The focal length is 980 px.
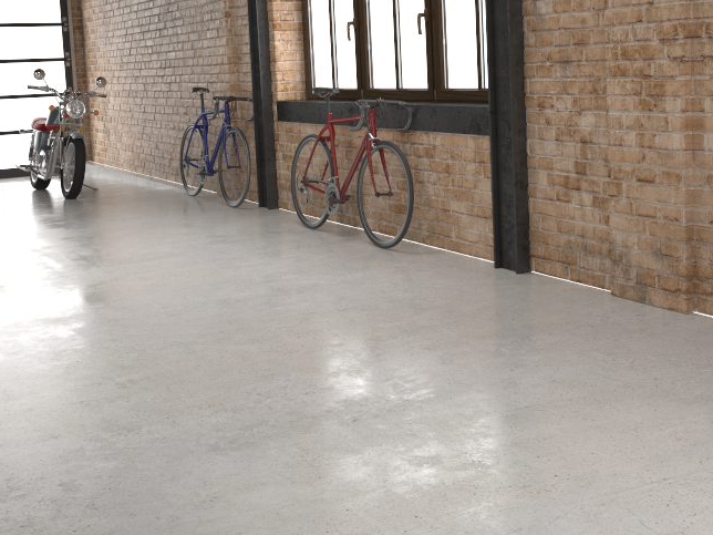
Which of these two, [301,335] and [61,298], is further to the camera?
[61,298]

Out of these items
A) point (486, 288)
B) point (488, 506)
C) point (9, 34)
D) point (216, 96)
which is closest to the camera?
point (488, 506)

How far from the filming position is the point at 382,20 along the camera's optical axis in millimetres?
6983

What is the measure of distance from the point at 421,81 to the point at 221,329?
2.76m

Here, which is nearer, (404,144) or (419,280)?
(419,280)

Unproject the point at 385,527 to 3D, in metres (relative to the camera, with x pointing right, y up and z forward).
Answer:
(0.08, -0.66, 2.62)

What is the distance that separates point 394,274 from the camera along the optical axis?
18.4ft

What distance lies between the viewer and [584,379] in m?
3.64

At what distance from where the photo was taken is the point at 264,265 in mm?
6048

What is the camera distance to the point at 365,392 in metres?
3.65

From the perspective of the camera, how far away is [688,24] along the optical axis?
4156 millimetres

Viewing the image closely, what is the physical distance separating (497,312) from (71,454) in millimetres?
2119

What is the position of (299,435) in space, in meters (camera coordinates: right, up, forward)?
(-0.18, -0.54, 3.28)

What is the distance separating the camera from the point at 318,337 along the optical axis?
4412mm

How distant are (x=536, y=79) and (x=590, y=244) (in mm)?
941

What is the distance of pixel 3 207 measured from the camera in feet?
31.4

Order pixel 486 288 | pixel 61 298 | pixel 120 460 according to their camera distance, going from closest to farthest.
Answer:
pixel 120 460 → pixel 486 288 → pixel 61 298

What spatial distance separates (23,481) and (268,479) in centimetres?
74

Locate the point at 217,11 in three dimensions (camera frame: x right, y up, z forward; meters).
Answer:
(-1.28, 2.34, 8.91)

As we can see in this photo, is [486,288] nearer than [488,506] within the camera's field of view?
No

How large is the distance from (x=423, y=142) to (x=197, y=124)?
13.9 feet

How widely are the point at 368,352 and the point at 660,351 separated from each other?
119 cm

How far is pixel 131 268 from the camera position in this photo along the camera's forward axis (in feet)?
20.2
